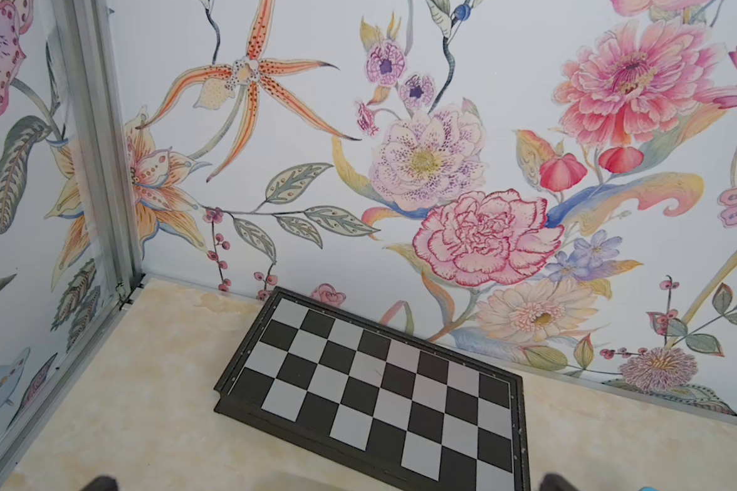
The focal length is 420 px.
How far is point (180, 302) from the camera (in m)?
0.539
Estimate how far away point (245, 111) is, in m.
0.443
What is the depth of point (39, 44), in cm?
37.2
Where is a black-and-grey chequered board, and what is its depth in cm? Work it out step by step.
Location: (413, 413)
Edges: (244, 342), (526, 460)
Apparent size = sqrt((526 - 244)^2 + (460 - 342)^2) = 306 px
True size ≈ 31.0 cm
Depth = focal length * true size / apparent size = 420 * 31.0 / 306 = 42.5 cm
